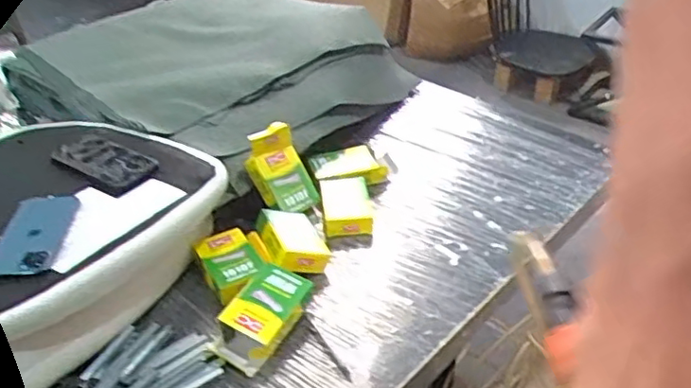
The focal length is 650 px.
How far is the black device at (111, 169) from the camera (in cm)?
96.8
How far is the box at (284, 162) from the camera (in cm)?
104.0
